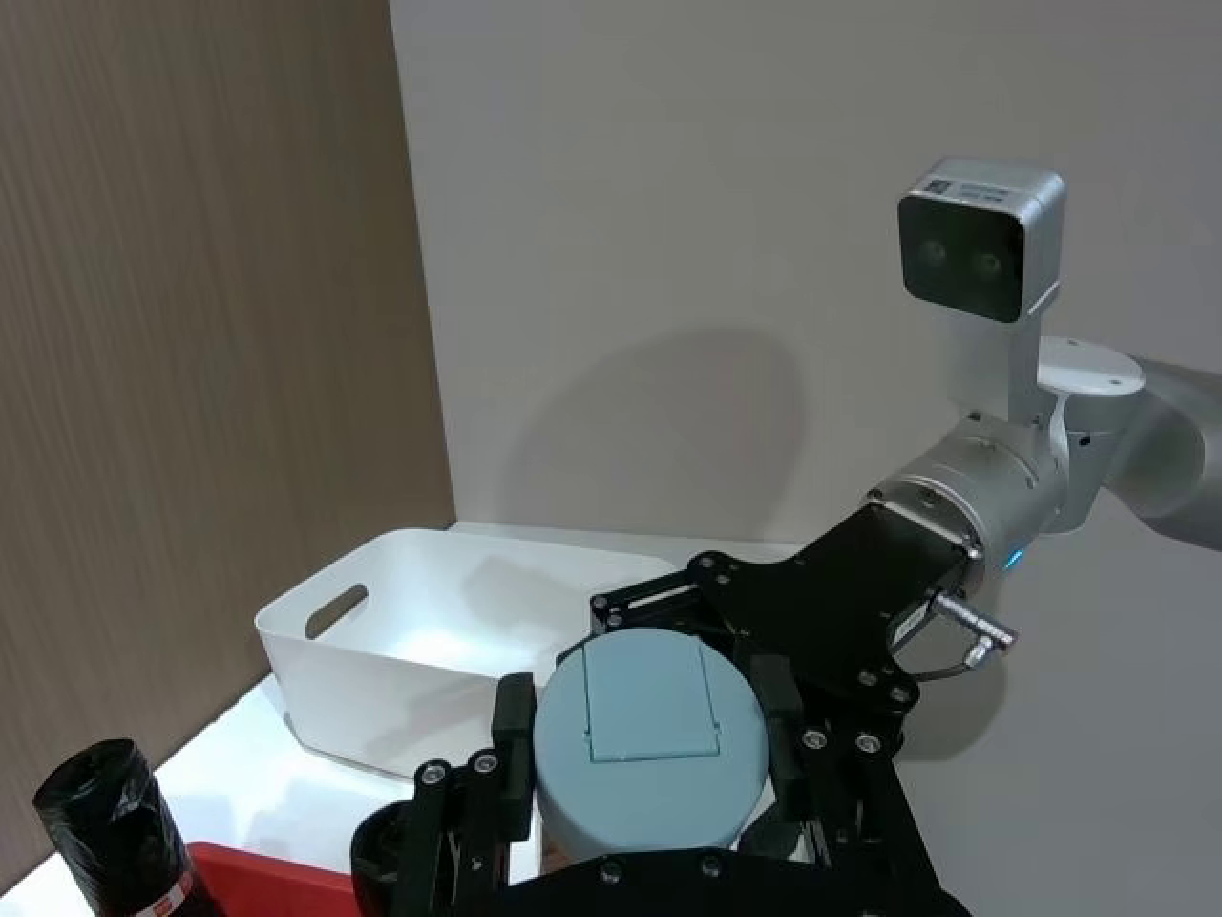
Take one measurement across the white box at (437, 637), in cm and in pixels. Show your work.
True size ≈ 26.6 cm
Opposite edges: (295, 729), (575, 549)
Apparent size = √((575 - 295)² + (729 - 549)²) = 333 px
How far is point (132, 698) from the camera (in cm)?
56.7
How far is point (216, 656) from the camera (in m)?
0.641
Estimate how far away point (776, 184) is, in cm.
75.2
